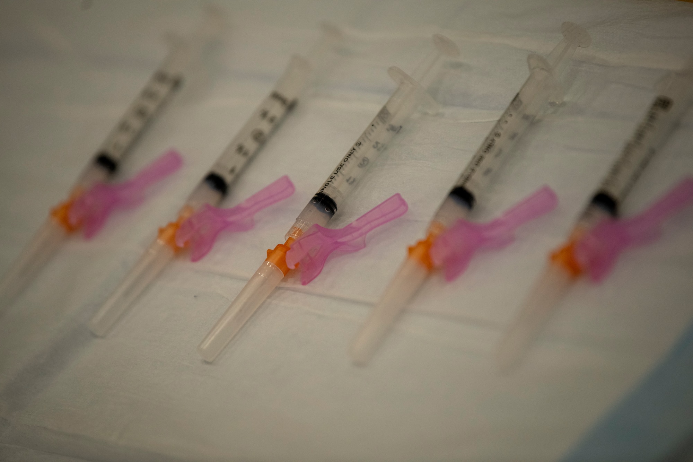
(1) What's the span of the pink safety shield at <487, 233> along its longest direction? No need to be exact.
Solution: close to 4 cm
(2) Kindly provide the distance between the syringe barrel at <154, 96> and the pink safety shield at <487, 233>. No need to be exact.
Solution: roughly 15 cm
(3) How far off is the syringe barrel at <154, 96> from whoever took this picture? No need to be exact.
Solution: 32 cm from the camera.
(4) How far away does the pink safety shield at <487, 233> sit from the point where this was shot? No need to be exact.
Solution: Its depth is about 23 cm.
